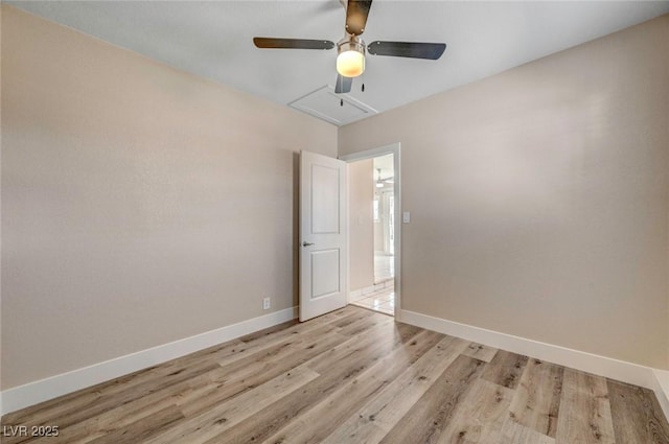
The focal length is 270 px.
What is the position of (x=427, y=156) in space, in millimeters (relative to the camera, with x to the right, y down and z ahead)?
(1032, -735, 2984)

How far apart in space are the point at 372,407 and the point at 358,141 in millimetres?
2996

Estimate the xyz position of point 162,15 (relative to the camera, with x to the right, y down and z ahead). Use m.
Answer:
(-1.18, -1.41, 1.83)

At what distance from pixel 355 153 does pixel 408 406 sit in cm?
288

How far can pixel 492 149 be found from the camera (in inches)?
101

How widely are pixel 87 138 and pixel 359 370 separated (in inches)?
107

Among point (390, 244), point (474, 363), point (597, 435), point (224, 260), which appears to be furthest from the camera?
point (390, 244)

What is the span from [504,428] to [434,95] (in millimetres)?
2922

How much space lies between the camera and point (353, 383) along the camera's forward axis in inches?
77.5

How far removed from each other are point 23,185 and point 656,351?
4.42 m

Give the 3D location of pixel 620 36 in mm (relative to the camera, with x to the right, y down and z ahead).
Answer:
(2113, -1375, 1978)

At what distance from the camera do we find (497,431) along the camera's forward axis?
59.7 inches

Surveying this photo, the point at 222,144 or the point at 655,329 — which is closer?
the point at 655,329

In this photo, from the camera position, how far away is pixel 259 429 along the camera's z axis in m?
1.54

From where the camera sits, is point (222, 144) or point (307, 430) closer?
point (307, 430)

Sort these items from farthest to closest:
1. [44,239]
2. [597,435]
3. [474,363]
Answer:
[474,363], [44,239], [597,435]

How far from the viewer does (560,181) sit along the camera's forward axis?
2.20 metres

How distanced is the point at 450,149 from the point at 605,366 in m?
2.18

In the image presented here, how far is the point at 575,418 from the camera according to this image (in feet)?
5.30

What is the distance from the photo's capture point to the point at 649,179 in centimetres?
188

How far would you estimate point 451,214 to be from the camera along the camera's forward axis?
2807mm

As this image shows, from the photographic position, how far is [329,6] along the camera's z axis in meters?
1.75

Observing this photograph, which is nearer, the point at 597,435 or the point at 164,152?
the point at 597,435
